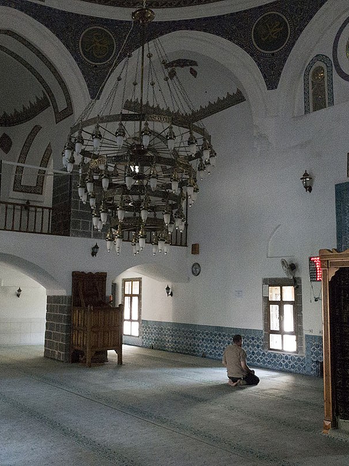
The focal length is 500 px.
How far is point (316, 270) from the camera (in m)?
7.508
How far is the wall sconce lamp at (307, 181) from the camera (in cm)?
770.3
